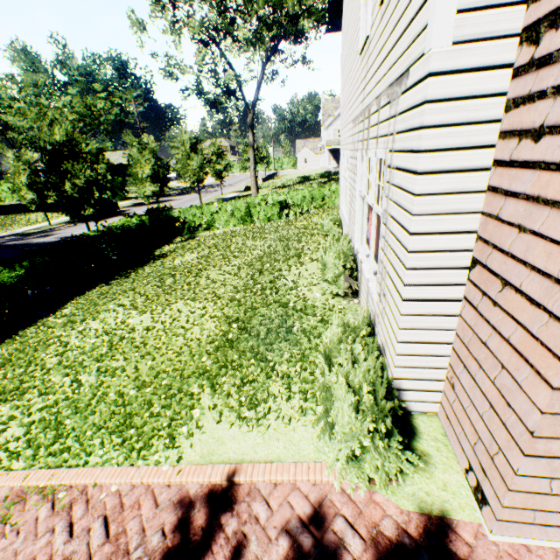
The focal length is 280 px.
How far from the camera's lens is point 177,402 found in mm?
4359

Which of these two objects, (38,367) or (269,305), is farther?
(38,367)

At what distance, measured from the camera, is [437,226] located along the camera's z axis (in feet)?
7.95

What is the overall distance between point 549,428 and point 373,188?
11.4ft

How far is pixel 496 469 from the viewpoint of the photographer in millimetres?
2168

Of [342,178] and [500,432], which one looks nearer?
[500,432]

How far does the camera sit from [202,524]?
290 centimetres

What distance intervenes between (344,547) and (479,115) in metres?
3.78

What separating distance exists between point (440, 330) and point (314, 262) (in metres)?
5.37

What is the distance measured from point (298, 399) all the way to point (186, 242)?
12930 mm

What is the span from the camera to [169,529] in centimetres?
290

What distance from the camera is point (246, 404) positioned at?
4.08 m

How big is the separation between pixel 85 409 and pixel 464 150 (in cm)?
619

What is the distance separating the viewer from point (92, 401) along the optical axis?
4922 millimetres

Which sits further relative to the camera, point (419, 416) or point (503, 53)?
point (419, 416)

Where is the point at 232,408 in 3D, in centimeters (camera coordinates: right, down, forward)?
(-70, 187, 409)

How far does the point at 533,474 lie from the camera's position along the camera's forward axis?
1.93 metres

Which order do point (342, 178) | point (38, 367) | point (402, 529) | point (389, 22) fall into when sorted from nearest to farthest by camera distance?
point (402, 529)
point (389, 22)
point (38, 367)
point (342, 178)

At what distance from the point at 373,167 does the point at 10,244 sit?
2546 centimetres

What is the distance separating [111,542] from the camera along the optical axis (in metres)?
2.88

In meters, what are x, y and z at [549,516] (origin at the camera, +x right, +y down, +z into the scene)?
(2.01, 1.76, 2.09)

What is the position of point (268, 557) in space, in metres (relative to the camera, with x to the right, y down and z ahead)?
(-0.11, 2.55, 2.57)

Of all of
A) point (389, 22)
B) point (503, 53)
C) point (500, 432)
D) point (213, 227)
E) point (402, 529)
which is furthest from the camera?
point (213, 227)
